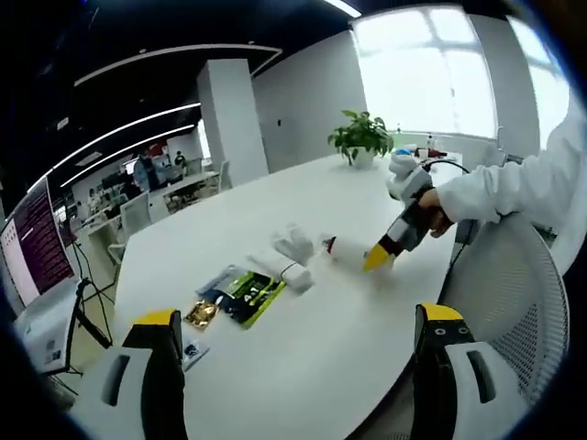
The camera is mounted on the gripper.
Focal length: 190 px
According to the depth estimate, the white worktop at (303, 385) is 17 cm from the camera.
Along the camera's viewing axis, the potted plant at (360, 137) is 98 cm out.
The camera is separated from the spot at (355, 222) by 52 cm.
